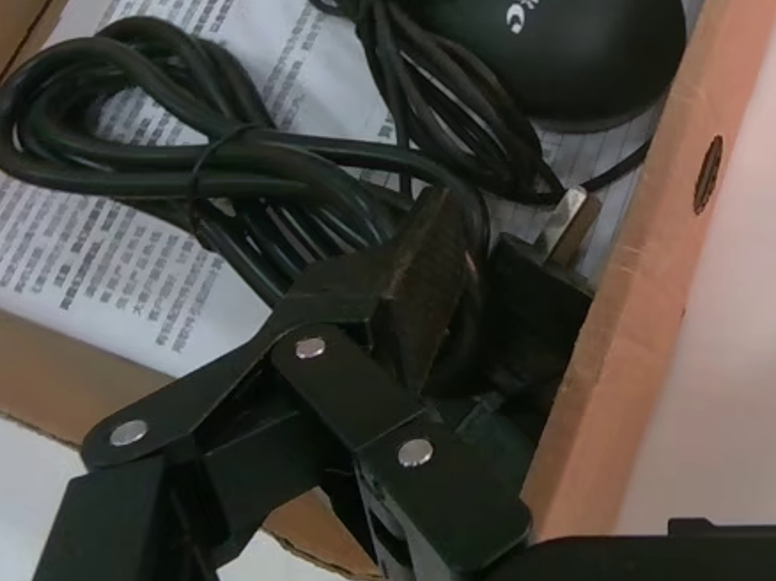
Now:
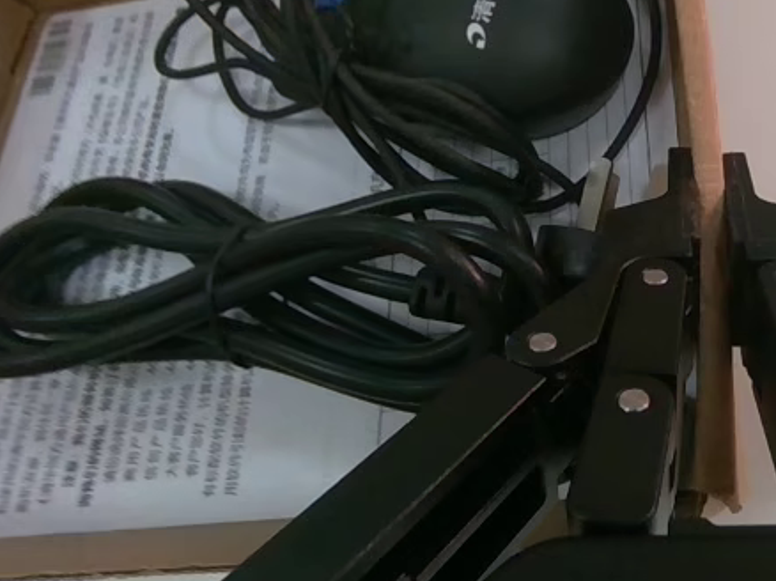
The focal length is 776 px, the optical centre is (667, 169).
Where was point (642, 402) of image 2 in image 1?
on the gripper
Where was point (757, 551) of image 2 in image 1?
on the gripper
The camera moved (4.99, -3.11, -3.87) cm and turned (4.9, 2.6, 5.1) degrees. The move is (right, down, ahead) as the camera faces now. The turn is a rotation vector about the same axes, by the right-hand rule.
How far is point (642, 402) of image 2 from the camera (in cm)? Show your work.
In image 1: it moves with the camera, so can't triangulate
Depth ≈ 8.8 cm
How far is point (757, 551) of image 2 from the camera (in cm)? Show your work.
In image 1: it moves with the camera, so can't triangulate
Depth ≈ 6.6 cm
